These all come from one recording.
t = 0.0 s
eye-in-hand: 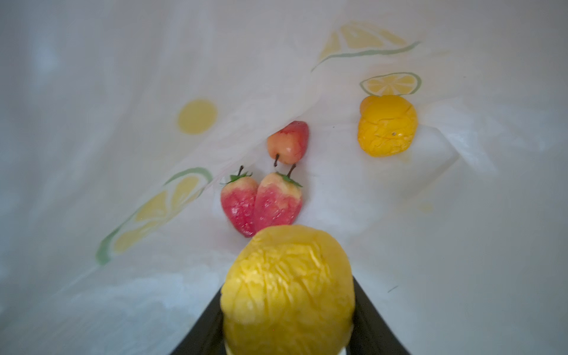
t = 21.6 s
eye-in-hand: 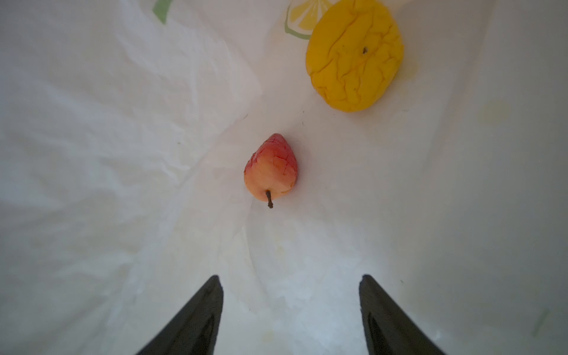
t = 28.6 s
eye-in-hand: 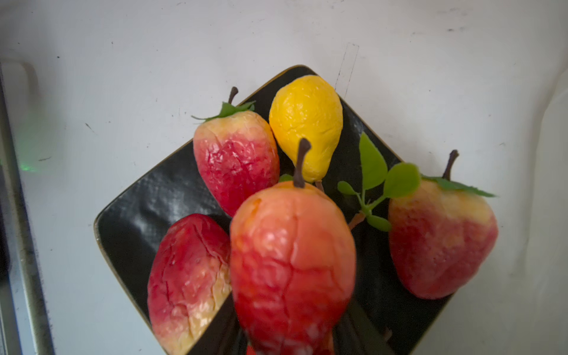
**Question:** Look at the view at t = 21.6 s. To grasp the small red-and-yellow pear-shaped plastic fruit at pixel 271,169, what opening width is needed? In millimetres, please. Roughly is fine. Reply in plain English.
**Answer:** 57 mm, roughly.

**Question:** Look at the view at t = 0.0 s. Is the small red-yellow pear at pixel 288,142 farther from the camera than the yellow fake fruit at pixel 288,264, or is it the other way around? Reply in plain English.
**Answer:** The small red-yellow pear is more distant.

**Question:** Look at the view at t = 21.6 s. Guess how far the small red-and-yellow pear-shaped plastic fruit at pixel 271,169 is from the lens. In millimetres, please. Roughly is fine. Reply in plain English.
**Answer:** Roughly 183 mm from the viewpoint.

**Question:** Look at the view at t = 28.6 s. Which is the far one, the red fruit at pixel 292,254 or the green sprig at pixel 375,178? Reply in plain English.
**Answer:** The green sprig is more distant.

